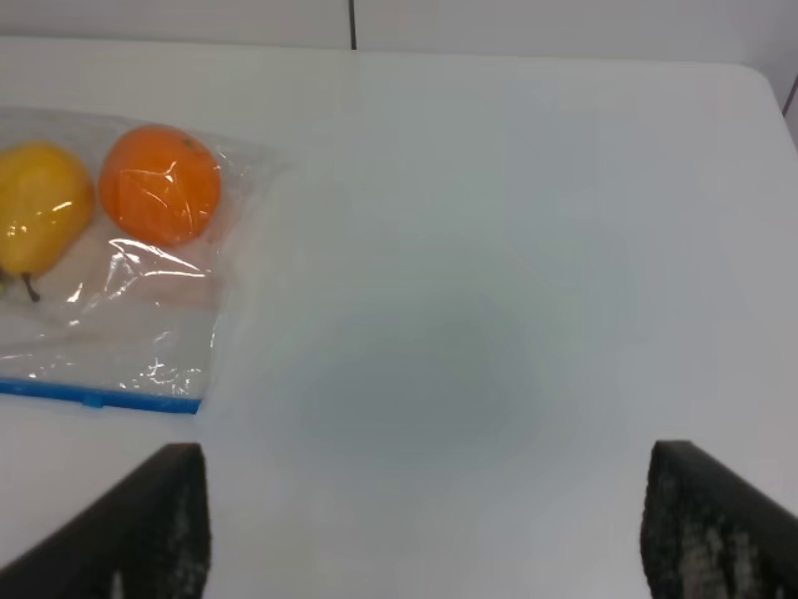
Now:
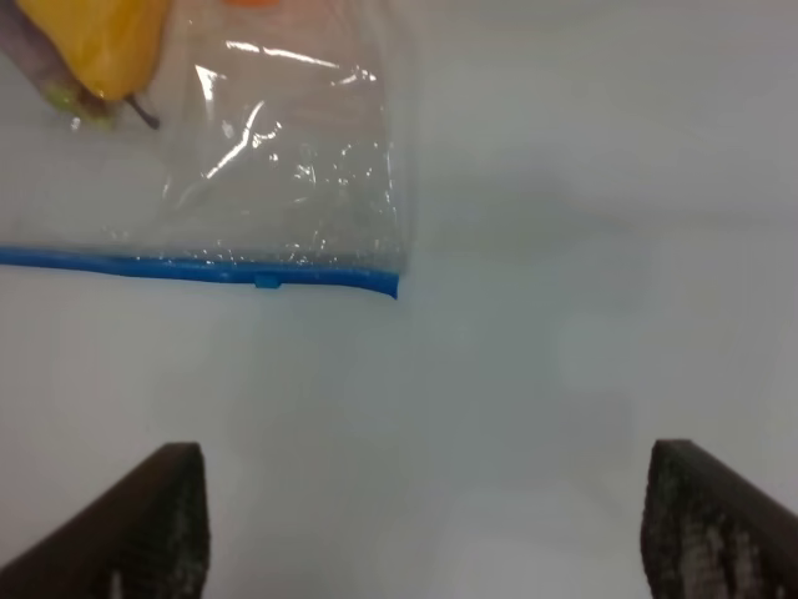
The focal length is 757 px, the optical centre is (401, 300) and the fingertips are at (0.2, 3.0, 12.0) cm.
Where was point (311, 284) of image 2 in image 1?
[128, 404]
